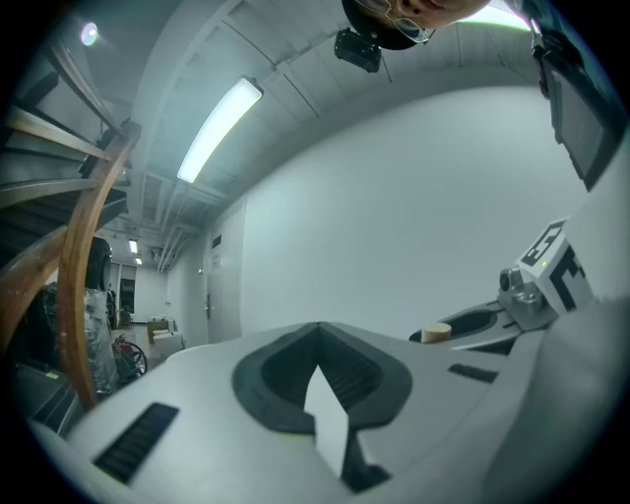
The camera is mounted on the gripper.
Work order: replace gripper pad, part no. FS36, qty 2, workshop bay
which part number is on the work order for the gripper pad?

The part number is FS36.

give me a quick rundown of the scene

It's a wide fisheye view of an indoor space with pale walls and a lit ceiling, with a grey gripper-like device in the foreground. Wooden railings are on the left, with a door and some clutter further back. Part of the face of someone wearing glasses shows at the top edge.

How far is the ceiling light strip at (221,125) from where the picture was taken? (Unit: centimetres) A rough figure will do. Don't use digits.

sixty-six centimetres

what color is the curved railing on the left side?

The curved railing is a brownish wood color.

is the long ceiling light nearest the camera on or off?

It's on.

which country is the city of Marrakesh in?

Morocco

